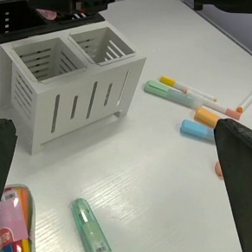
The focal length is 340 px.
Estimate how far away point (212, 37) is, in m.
0.882
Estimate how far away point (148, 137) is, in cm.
58.1
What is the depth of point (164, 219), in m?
0.476
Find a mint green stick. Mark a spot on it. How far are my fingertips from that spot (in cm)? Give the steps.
Where the fingertips would meet: at (113, 124), depth ≈ 14.9 cm
Mint green stick: at (90, 230), depth ≈ 42.6 cm
Ahead = object depth - fingertip depth = 42.6 - 14.9 = 27.7 cm
Right of the fingertips ≈ -4.0 cm
Down from the fingertips ≈ 16.4 cm
Distance = √(ahead² + right² + down²) = √(27.7² + (-4.0)² + 16.4²) = 32.4 cm
